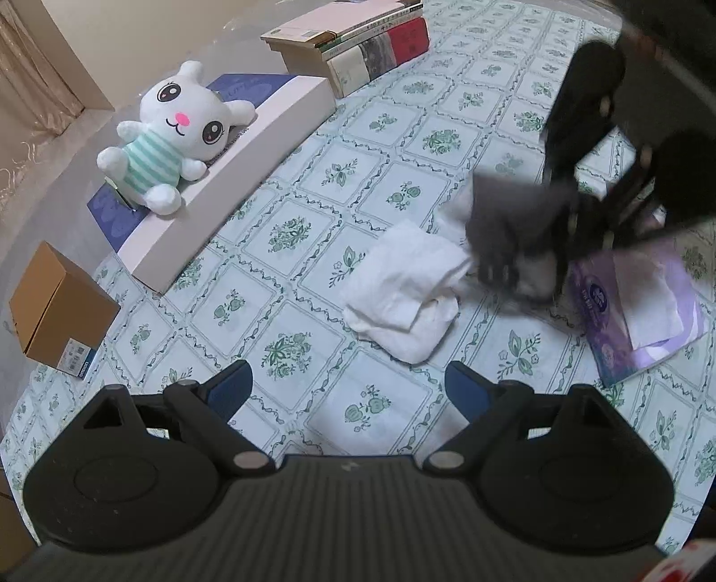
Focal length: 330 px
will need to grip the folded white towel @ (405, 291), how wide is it 8.8cm
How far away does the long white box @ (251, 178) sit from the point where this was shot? 38.6cm
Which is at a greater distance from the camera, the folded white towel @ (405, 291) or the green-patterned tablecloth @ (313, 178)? the green-patterned tablecloth
